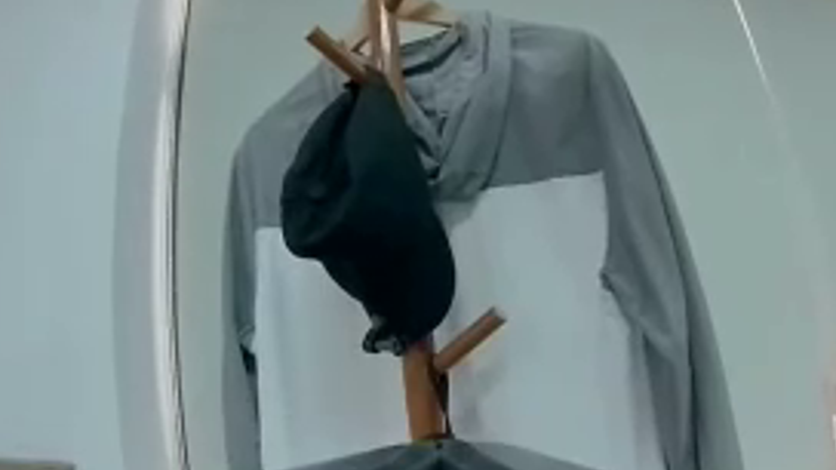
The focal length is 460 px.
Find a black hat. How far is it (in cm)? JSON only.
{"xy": [358, 210], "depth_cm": 34.0}
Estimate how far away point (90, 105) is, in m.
0.723
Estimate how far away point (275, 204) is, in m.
0.517
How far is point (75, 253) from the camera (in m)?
0.658
